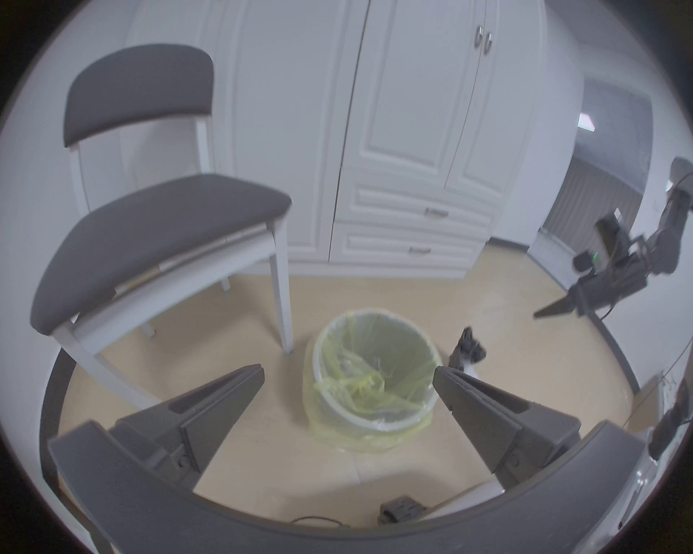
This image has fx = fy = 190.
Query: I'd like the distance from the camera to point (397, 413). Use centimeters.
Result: about 25.3 centimeters
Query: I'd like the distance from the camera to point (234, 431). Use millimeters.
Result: about 324 millimeters
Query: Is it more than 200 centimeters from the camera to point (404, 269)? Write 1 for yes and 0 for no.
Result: 0
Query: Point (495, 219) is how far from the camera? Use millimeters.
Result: about 741 millimeters
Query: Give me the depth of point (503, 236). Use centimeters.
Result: about 155.7 centimeters
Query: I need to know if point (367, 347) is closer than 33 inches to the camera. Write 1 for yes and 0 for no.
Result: 1
